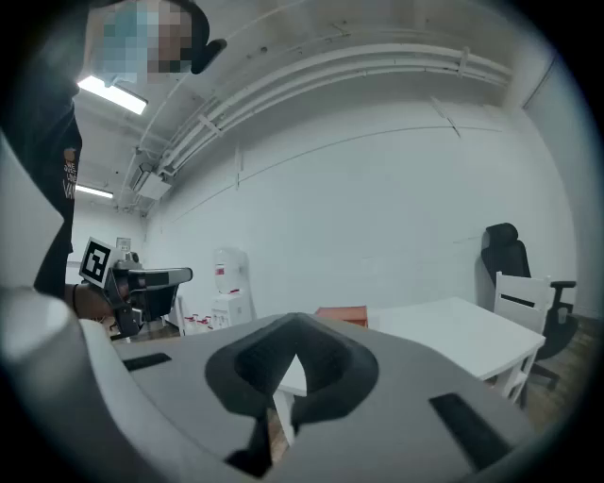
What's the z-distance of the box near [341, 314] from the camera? 60.4 centimeters.
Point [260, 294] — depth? 130.0 centimeters.
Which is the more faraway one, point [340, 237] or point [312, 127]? Point [312, 127].
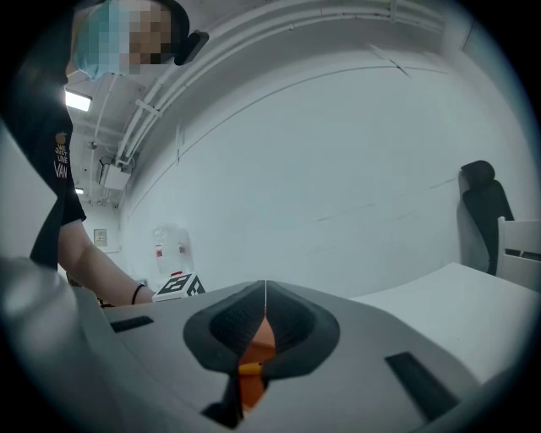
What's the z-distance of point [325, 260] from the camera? 62.5 centimeters.
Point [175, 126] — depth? 138.0 centimeters.
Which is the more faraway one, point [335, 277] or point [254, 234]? Point [254, 234].
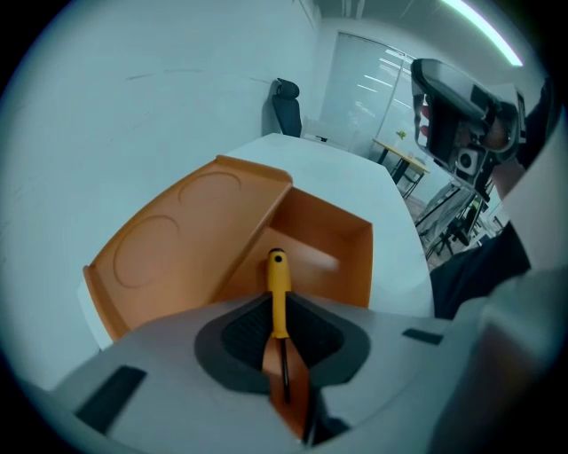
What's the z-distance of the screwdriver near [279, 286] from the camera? 12.4 centimeters.
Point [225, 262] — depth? 10.3 centimeters.
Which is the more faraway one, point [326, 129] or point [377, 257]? Point [326, 129].
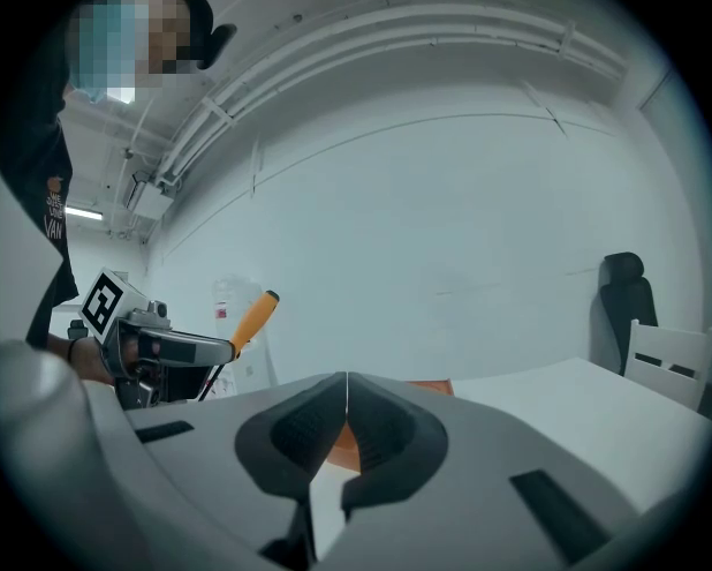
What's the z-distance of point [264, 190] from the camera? 119.5 centimeters.
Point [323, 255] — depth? 97.9 centimeters.
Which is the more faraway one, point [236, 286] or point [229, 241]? Point [229, 241].
